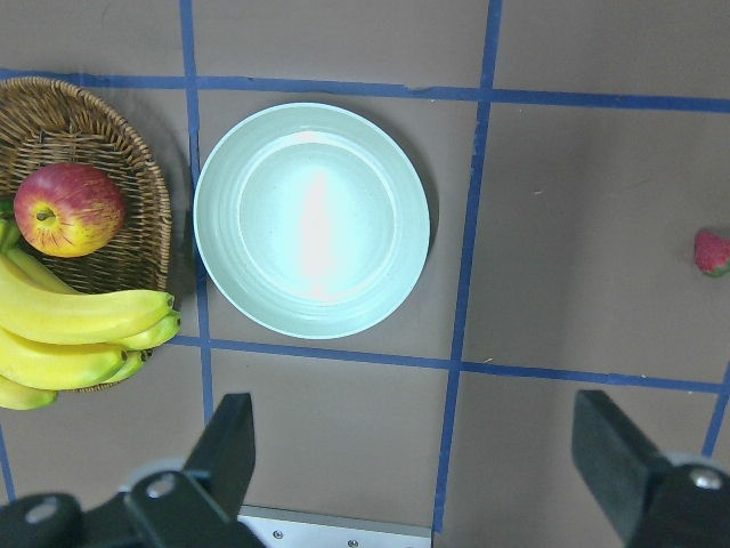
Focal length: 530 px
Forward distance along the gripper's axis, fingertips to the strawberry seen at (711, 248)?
268 millimeters

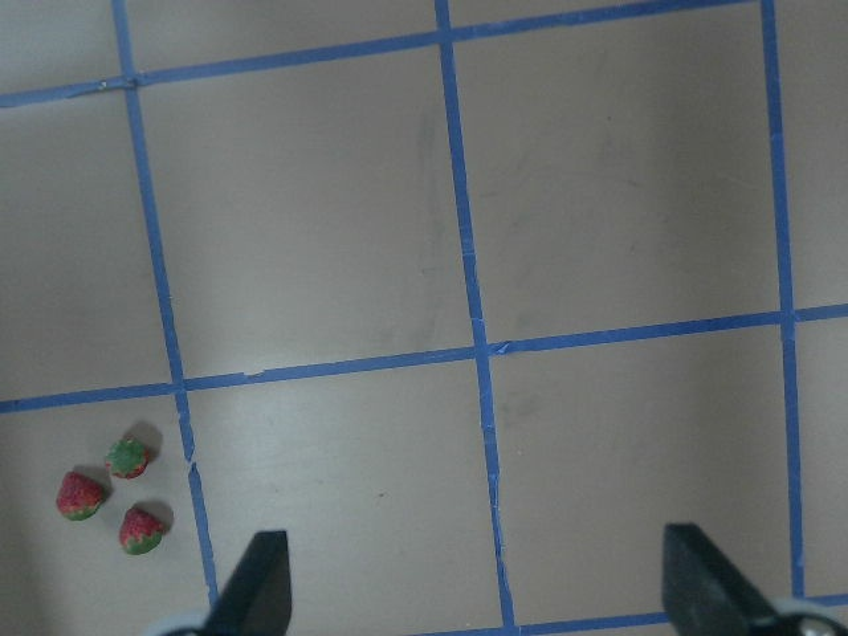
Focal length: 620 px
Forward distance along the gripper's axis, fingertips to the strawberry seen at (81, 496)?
317 millimeters

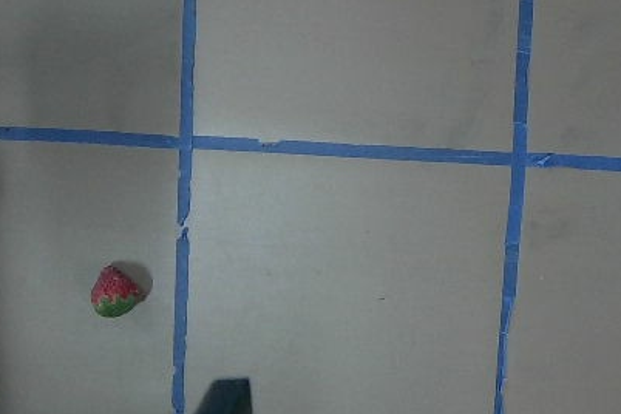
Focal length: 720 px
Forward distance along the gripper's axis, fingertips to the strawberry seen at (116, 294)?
347 millimeters

